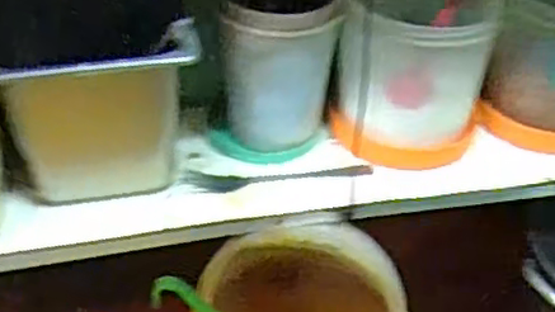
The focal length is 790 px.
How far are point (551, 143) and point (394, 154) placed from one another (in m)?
0.156

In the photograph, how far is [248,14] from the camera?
2.032 ft

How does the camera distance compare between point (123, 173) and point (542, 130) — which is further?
point (542, 130)

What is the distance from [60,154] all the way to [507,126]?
1.309 feet

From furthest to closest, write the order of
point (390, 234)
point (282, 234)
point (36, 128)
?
point (390, 234)
point (282, 234)
point (36, 128)

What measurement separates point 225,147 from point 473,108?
22.8 cm

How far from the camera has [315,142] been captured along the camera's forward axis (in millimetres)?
727

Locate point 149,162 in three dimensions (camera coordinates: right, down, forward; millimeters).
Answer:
(-105, 6, 650)

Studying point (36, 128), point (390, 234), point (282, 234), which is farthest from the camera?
point (390, 234)

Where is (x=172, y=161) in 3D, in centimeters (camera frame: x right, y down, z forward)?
(-8.7, 0.5, 65.7)

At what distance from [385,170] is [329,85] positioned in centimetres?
9.1

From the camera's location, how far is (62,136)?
0.612 metres

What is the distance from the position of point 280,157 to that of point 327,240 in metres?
0.098

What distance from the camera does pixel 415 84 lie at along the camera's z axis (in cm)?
69.4

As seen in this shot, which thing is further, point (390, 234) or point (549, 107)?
point (390, 234)

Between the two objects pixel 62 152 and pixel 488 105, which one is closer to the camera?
pixel 62 152

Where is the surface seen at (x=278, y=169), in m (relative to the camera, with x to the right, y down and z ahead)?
(0.001, 0.012, 0.729)

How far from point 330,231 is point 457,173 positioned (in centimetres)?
13.4

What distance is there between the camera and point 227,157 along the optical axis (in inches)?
27.96

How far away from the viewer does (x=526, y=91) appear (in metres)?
0.715

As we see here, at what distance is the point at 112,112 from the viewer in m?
0.618

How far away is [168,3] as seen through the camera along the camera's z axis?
0.673 metres

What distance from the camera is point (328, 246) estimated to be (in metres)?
0.673
